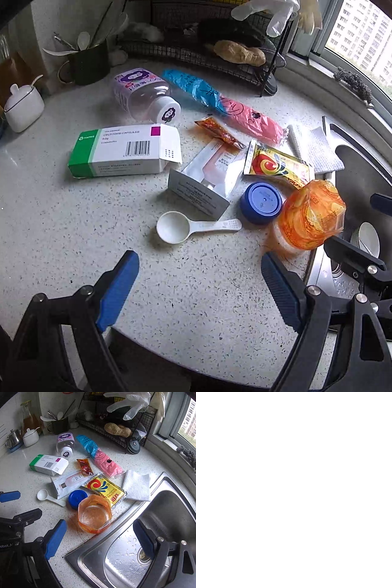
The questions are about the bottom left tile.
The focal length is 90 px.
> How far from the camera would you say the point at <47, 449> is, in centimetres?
Close to 32 cm.
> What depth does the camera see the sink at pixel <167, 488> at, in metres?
0.26 m or so.
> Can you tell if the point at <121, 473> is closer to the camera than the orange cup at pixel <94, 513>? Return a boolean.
False
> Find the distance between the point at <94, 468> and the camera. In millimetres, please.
Approximately 266 mm.
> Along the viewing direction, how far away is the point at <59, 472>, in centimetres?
Looks like 24 cm.
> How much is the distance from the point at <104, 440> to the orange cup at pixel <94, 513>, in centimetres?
31 cm or so.
